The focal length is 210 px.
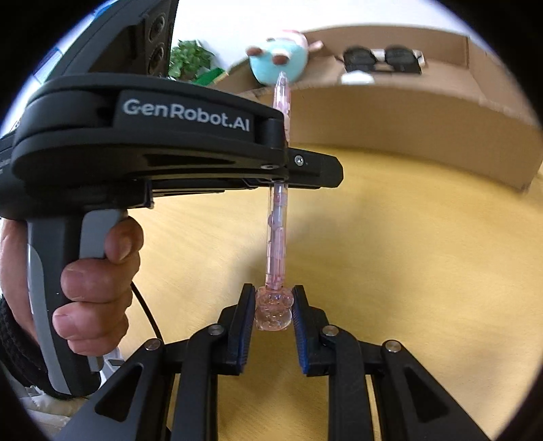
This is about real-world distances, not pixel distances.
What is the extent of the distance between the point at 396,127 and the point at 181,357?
247 millimetres

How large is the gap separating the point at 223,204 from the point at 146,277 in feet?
0.532

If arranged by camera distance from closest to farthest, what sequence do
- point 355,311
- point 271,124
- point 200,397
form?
point 200,397 → point 271,124 → point 355,311

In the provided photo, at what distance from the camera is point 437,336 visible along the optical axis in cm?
10.0

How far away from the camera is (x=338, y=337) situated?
7.4 centimetres

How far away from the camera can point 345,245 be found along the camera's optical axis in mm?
166

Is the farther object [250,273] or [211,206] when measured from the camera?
[211,206]

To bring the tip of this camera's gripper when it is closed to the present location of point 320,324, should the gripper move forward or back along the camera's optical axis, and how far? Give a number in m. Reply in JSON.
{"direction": "back", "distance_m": 0.042}

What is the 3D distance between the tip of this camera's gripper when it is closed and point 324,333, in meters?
0.056

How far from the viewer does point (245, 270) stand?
0.198 meters

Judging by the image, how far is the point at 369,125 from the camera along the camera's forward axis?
0.592 ft

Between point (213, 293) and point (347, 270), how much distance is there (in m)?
0.131

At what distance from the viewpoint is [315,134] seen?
0.231 metres

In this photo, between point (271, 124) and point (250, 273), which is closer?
point (271, 124)

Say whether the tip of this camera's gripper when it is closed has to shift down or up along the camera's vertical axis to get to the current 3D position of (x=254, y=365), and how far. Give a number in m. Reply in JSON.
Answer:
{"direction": "down", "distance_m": 0.072}

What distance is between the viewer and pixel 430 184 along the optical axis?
0.496ft

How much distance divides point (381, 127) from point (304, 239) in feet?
0.473

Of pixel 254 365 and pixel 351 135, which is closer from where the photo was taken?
pixel 254 365

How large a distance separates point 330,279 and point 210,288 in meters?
0.121

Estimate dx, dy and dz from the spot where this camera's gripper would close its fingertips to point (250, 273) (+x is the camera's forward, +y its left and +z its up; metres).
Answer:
(0.065, 0.022, 0.000)

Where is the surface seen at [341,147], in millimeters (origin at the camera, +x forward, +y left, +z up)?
(221, -80, 102)

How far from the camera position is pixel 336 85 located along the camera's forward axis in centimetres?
15.1

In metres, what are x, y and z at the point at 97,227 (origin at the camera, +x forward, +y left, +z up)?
(0.072, 0.082, 0.003)

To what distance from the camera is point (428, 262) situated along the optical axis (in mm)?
128

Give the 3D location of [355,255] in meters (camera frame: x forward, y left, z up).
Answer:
(0.158, -0.067, -0.017)

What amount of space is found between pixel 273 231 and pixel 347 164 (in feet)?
0.461

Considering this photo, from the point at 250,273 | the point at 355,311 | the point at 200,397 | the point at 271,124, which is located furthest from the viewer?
the point at 250,273
